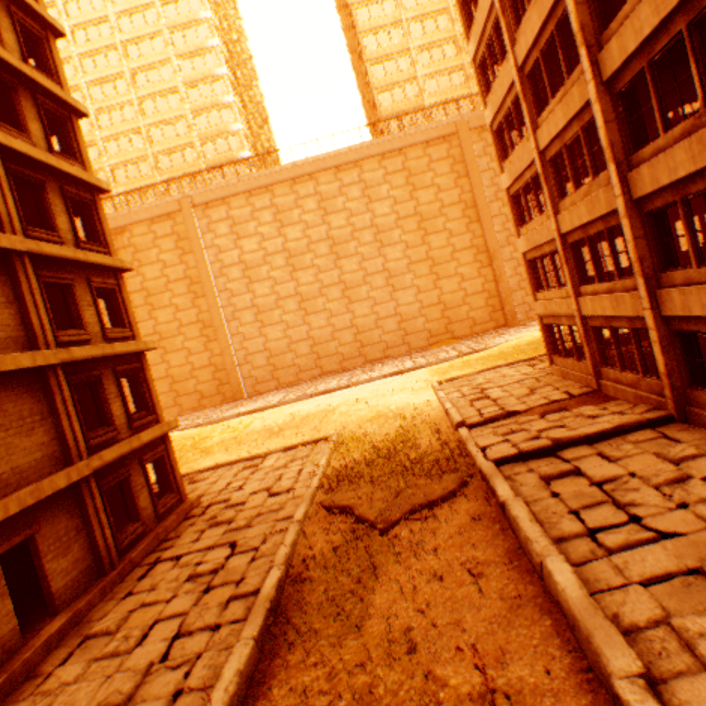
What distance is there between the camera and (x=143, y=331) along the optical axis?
44.0 m

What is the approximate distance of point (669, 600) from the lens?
6253 mm

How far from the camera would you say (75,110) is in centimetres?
1774

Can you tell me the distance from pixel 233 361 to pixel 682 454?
124 ft

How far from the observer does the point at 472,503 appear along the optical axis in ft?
38.3

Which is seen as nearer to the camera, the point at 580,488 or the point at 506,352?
the point at 580,488

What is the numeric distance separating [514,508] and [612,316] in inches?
315

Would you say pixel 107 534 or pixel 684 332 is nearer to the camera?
pixel 684 332

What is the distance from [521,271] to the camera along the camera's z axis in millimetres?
41004

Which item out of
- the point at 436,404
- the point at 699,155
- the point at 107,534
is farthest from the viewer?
the point at 436,404

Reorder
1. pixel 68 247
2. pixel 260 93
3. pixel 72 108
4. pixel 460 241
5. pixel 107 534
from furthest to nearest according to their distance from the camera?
1. pixel 260 93
2. pixel 460 241
3. pixel 72 108
4. pixel 68 247
5. pixel 107 534

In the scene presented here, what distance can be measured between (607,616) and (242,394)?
39.4 meters

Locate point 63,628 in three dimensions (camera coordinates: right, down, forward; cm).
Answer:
(-646, 617, 1149)

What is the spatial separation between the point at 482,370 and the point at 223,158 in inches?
1528

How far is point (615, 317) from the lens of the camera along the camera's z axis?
14.5m

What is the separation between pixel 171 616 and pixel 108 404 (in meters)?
7.29

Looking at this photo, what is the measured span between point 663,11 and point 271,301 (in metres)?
36.7

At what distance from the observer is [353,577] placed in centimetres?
1035

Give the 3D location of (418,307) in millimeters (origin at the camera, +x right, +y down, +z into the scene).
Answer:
(5843, -4102, 41935)

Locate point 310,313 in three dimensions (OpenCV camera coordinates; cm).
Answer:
(-368, -360, 4273)

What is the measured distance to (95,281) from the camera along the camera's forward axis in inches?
651

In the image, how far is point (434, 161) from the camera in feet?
134

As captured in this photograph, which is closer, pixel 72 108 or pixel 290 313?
pixel 72 108
